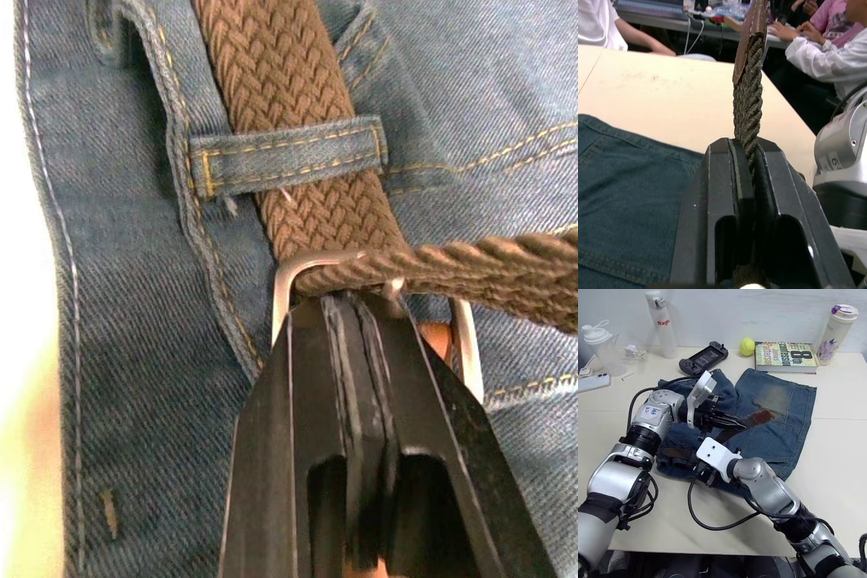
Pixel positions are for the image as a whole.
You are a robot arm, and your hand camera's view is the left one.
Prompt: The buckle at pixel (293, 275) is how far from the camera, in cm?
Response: In camera coordinates, the buckle at pixel (293, 275) has a depth of 10.1 centimetres.

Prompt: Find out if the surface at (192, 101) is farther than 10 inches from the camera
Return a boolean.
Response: False

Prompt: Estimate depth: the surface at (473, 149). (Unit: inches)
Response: From the lens, the surface at (473, 149) is about 4.9 inches away.

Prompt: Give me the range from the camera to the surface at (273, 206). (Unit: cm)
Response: The surface at (273, 206) lies at roughly 10.9 centimetres from the camera.

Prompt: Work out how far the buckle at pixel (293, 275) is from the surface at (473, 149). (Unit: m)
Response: The buckle at pixel (293, 275) and the surface at (473, 149) sit about 0.063 metres from each other.

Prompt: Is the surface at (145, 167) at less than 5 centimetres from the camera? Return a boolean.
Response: False

